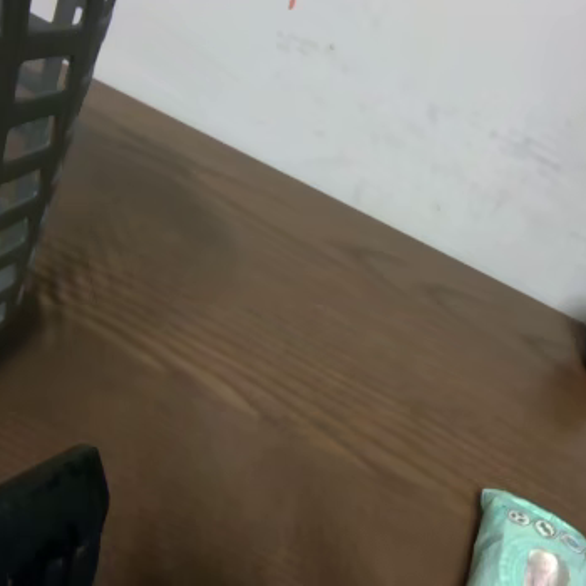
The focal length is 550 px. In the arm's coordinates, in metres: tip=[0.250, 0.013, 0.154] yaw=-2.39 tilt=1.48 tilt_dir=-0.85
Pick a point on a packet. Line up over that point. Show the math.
Packet: pixel (533, 551)
Going straight down, the gripper lands: below the image
Error right in the image ~ 0.163 m
Error up in the image ~ 0.107 m
Image right, in the arm's axes = (cos(yaw), sin(yaw)) = (cos(-2.39), sin(-2.39)) = (-0.731, -0.683)
Image up, in the arm's axes = (-sin(yaw), cos(yaw)) = (0.683, -0.731)
Move = error right * image right + error up * image up = 0.163 * (-0.731, -0.683) + 0.107 * (0.683, -0.731) = (-0.046, -0.190) m
Target = tip + move = (0.250, 0.013) + (-0.046, -0.190) = (0.204, -0.177) m
Length of the move = sqrt((-0.046)**2 + (-0.190)**2) = 0.195 m
Already lined up (within 0.02 m)? 0.195 >= 0.02, so no
